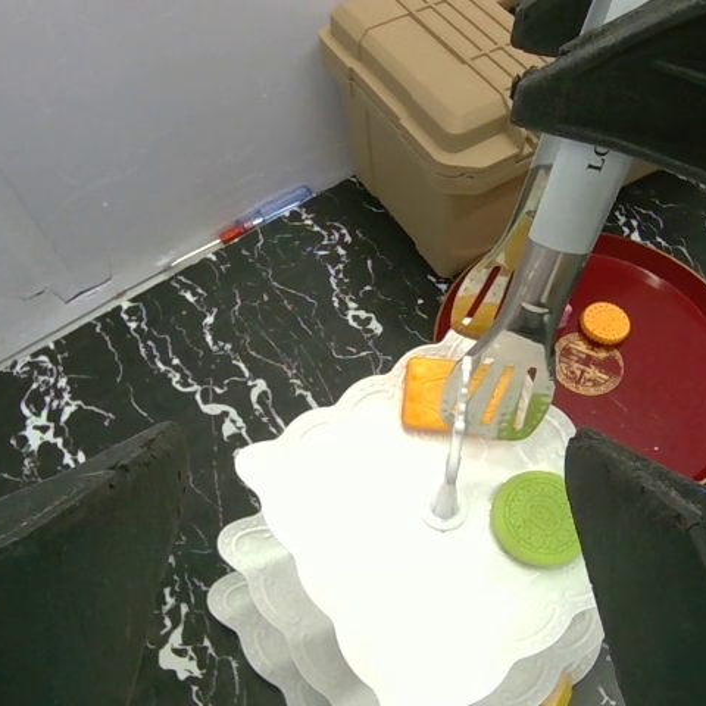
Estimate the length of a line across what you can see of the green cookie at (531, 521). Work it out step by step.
Actual size ~ 4.3 cm
Endpoints: (519, 473), (543, 567)
Apparent size = sqrt((543 - 519)**2 + (567 - 473)**2) = 97 px
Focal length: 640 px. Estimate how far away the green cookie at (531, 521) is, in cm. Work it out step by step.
Depth = focal length * actual size / apparent size = 640 * 4.3 / 97 = 28.4 cm
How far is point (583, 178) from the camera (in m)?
0.188
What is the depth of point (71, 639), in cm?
9.5
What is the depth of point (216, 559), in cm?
53.8
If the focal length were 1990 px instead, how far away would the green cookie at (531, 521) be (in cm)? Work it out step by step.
Depth = focal length * actual size / apparent size = 1990 * 4.3 / 97 = 88.2 cm
